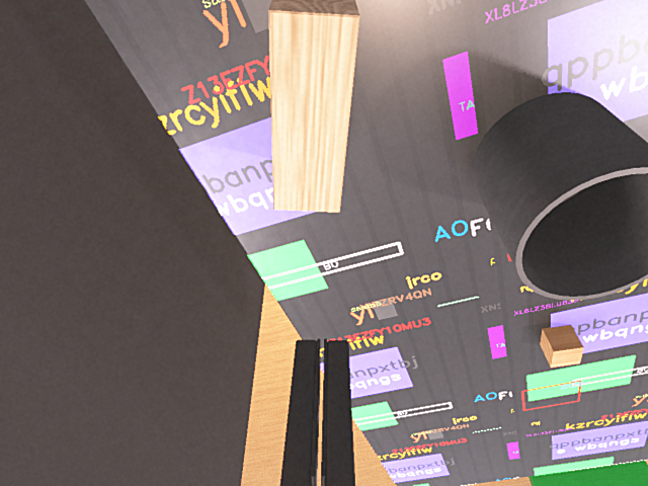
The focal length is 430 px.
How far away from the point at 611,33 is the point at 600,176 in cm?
9.4

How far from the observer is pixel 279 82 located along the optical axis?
18.7 centimetres

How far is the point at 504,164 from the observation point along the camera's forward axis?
235 mm

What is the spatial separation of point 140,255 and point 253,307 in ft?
1.299

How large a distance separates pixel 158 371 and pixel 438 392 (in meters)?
0.403

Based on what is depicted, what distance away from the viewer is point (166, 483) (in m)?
0.584

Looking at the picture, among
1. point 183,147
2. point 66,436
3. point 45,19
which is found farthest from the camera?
point 45,19

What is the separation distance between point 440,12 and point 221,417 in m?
0.725

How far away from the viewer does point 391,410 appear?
48.3 cm

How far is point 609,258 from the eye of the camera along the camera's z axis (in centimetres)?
24.7

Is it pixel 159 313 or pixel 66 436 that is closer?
pixel 66 436

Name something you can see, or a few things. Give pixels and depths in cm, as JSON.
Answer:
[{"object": "block", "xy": [311, 99], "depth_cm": 19.2}, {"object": "cube", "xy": [561, 345], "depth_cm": 37.2}, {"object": "mug", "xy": [550, 170], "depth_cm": 20.5}]

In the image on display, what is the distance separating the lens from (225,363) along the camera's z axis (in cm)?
81.9

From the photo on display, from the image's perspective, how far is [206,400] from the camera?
2.380ft

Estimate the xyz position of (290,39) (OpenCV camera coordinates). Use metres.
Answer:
(-0.014, -0.083, 0.176)

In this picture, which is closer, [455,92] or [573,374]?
[455,92]

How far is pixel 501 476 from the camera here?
2.005 ft

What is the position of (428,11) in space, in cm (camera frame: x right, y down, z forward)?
(5.3, -11.6, 21.7)
